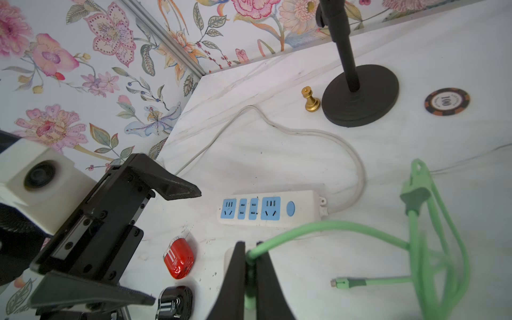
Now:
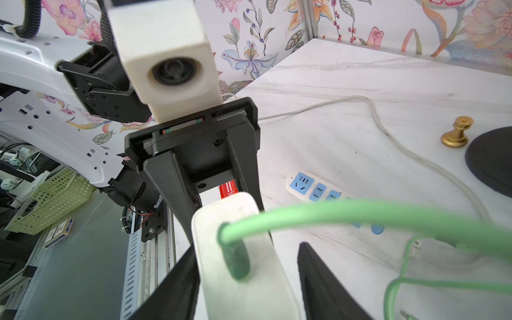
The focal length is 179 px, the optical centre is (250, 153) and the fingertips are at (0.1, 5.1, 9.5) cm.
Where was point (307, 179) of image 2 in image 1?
[231, 202]
